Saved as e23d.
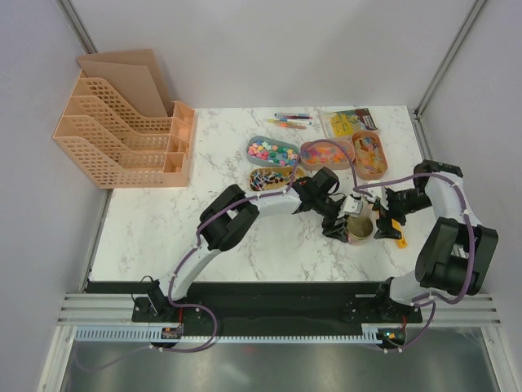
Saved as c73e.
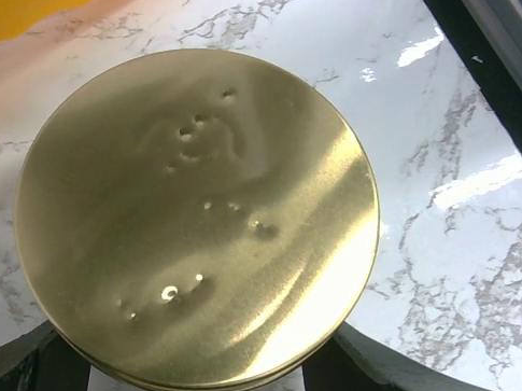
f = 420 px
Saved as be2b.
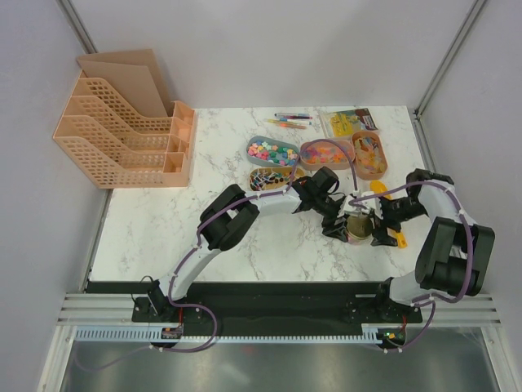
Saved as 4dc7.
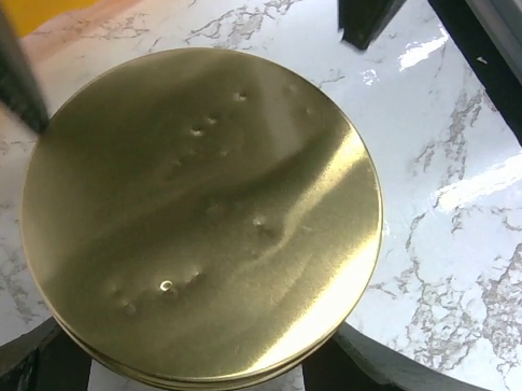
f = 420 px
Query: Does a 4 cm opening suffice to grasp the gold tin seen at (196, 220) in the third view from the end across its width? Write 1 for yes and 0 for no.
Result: 0
